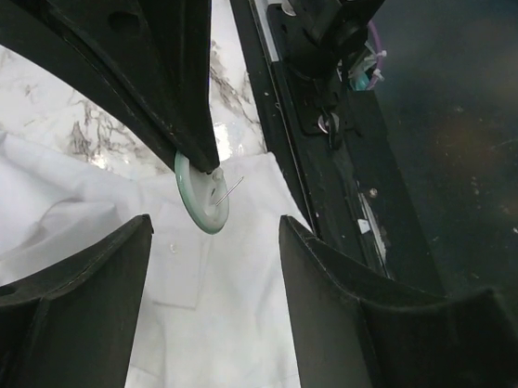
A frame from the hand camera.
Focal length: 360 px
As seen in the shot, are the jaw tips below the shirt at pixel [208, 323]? No.
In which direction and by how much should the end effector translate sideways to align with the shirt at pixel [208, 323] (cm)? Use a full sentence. To line the gripper up with the shirt at pixel [208, 323], it needs to move 1.3 cm to the left.
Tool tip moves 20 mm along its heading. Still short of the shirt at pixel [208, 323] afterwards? Yes
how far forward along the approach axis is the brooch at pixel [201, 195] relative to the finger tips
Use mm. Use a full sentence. In the pointing direction, the distance still to close between the jaws and the brooch at pixel [201, 195] is 10 mm.
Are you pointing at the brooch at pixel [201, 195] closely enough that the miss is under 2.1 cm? Yes
